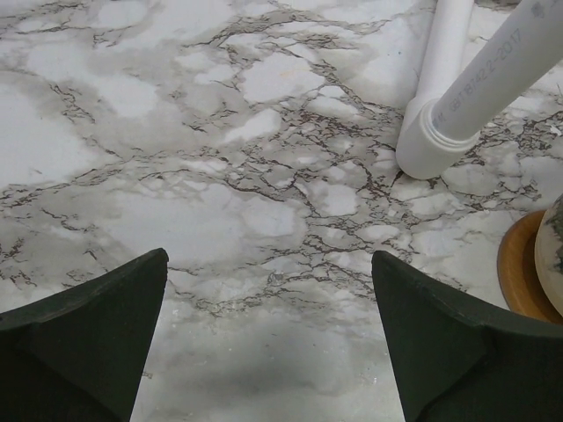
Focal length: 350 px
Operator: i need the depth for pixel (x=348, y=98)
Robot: 9.5 in
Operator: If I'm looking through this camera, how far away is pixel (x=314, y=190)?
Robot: 8.5 in
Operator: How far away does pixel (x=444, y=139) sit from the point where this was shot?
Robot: 6.9 in
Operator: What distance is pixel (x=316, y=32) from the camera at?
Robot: 10.2 in
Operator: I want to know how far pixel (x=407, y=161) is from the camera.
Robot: 8.1 in
